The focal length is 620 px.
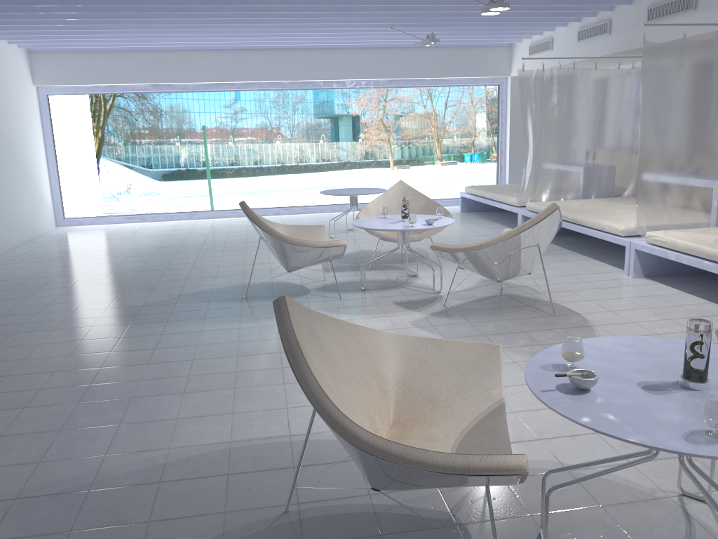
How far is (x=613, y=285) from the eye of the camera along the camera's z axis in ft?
16.0

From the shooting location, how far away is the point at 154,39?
8117 mm

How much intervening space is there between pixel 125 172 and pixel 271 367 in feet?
27.8

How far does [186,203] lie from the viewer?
1105cm

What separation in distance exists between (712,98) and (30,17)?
6.39 metres

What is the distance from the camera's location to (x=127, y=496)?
2.23m

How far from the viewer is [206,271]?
586 centimetres

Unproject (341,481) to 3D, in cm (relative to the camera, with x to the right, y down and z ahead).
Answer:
(-7, 78, 229)

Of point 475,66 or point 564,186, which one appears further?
point 475,66

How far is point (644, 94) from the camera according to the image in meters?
4.83

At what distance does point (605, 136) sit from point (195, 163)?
6829 millimetres

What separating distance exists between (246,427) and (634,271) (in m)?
3.70

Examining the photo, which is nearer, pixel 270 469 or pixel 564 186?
pixel 270 469

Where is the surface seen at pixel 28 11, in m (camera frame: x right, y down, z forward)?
(-3.17, -2.47, 5.97)

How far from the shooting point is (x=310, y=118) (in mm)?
11090

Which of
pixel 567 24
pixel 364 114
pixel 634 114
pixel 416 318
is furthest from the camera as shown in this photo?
pixel 364 114

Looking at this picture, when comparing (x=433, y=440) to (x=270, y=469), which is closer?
(x=433, y=440)

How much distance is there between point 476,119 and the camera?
11.6m

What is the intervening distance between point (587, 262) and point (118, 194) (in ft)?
26.9

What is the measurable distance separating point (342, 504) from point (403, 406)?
15.5 inches

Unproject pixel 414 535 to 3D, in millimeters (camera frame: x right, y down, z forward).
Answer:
(174, 841, 1966)

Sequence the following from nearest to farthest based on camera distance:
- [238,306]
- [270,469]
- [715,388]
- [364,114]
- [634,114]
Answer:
[715,388] → [270,469] → [238,306] → [634,114] → [364,114]

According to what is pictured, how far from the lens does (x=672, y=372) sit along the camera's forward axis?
1.82 m
